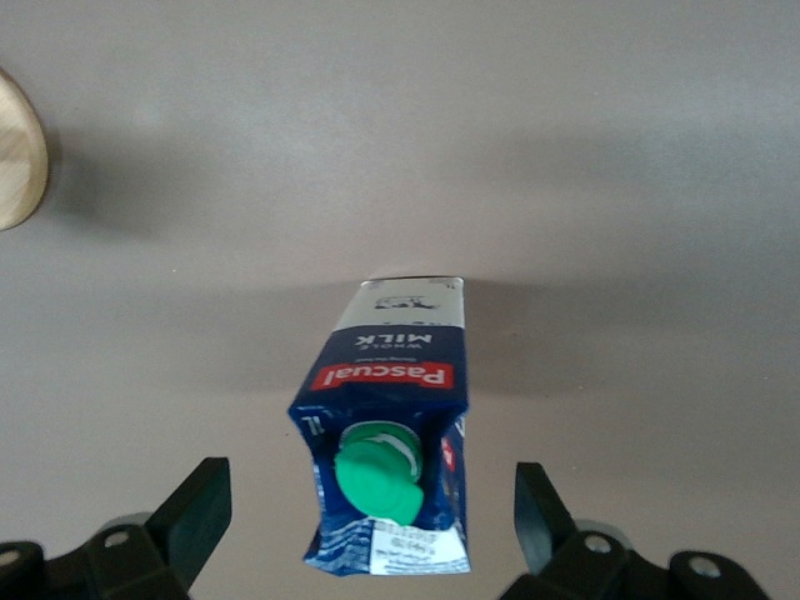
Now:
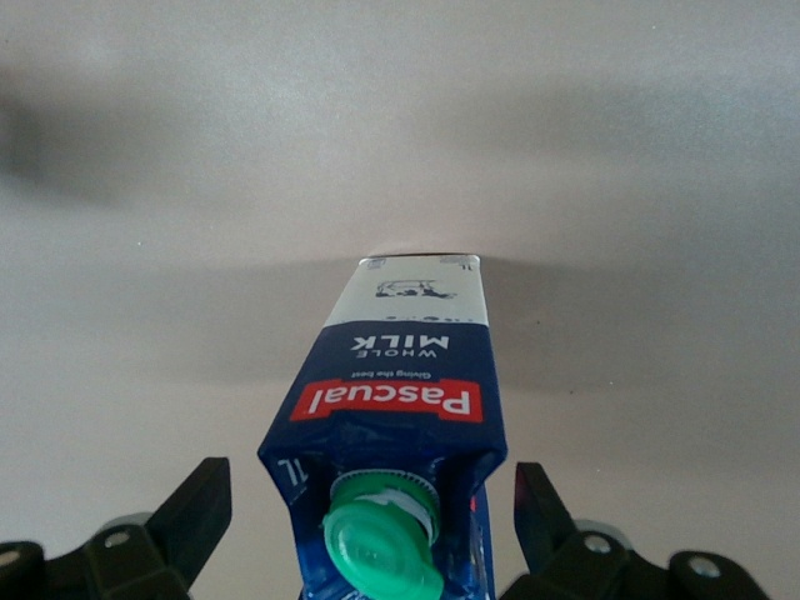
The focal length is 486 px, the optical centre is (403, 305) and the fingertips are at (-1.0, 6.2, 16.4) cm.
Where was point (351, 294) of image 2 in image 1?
[355, 307]
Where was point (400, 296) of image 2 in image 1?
[394, 308]
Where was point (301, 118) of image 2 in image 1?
[313, 166]
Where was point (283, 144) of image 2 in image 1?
[297, 187]
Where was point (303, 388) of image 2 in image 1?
[319, 370]
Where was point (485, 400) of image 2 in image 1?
[456, 375]
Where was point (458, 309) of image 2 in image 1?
[440, 316]
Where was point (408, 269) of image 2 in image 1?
[401, 288]
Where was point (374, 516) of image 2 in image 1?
[373, 450]
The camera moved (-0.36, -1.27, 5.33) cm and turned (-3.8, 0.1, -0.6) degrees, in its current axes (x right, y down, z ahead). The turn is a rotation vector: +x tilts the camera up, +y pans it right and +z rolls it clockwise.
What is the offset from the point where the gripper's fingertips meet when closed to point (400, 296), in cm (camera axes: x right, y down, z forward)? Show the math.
Same point in image 1: (394, 308)
Lens distortion: small
With the camera's turn undone = (394, 308) rotated by (3.8, -0.1, 0.6) degrees = (393, 276)
Shift in y = 276 - 296 = -20 px
Pixels from centre = 276 - 305 = -29 px
Depth = (focal length * move down - pixels from centre * move ahead) / shift = (486 * (-1.27) - (-29) * 5.33) / (-20) = (-617.22 - (-154.57)) / (-20) = -462.65 / (-20) = 23.1 cm
Right of the camera = (x - centre x) * depth / focal length = (400 - 403) * 23.1 / 486 = -0.1 cm
Down from the camera = (y - centre y) * depth / focal length = (296 - 305) * 23.1 / 486 = -0.4 cm
From the fingertips = (right, down, depth) - fingertips = (-0.1, -0.4, 23.1) - (-1.0, 6.2, 16.4) = (0.9, -6.6, 6.7) cm
Would closing now pinch that exact spot? no
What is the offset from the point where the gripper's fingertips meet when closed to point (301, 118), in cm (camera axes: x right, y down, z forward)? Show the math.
Same point in image 1: (313, 166)
Lens distortion: small
With the camera's turn undone = (313, 166) rotated by (3.8, -0.1, 0.6) degrees = (312, 129)
Shift in x = 312 - 301 = 11 px
Pixels from centre = 312 - 403 = -91 px
Depth = (focal length * move right - pixels from centre * move ahead) / shift = (486 * (-0.36) - (-91) * 5.33) / 11 = (-174.96 - (-485.03)) / 11 = 310.07 / 11 = 28.2 cm
Right of the camera = (x - centre x) * depth / focal length = (301 - 403) * 28.2 / 486 = -5.9 cm
Down from the camera = (y - centre y) * depth / focal length = (118 - 305) * 28.2 / 486 = -10.9 cm
From the fingertips = (right, down, depth) - fingertips = (-5.9, -10.9, 28.2) - (-1.0, 6.2, 16.4) = (-4.9, -17.1, 11.8) cm
Would closing now pinch that exact spot? no
